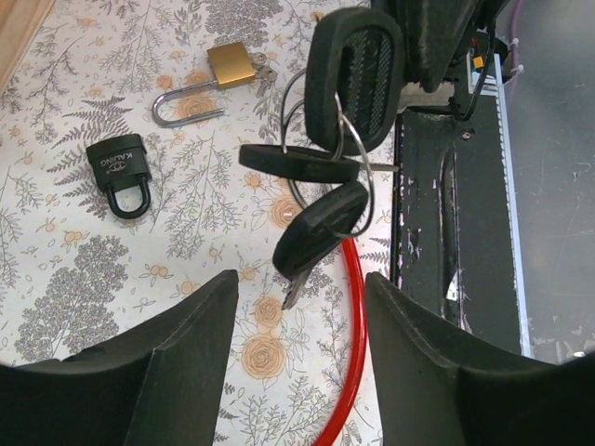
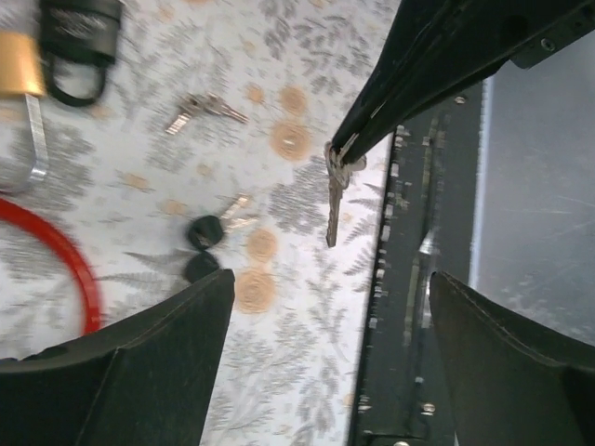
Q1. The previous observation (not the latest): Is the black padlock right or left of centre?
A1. Left

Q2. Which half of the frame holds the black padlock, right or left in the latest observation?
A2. Left

